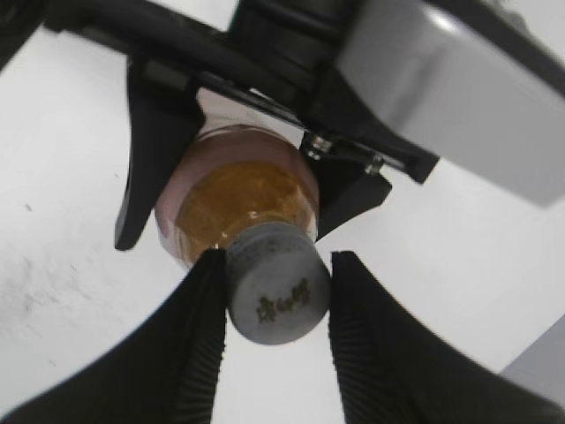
**Determine whether point (357, 117) is located at a distance greater than 30 cm from the camera. (yes/no)**
no

**What's the range from the camera to point (64, 163)? Roughly is fine.**
29 cm

**In terms of distance from the camera, does point (109, 94) exceed point (129, 393)? (yes/no)**
yes

**Need depth of point (521, 138) from the camera. Roughly is fine.**
9 cm

**How much further from the camera does point (259, 402) appear to be than point (141, 140)? Roughly is fine.**
27 cm

**If I drew a straight line from point (129, 393) to point (521, 138), how long would it be? Roughly is fine.**
8 cm

**what is distance between point (259, 402) and point (64, 163)
Roughly is fine.**
27 cm

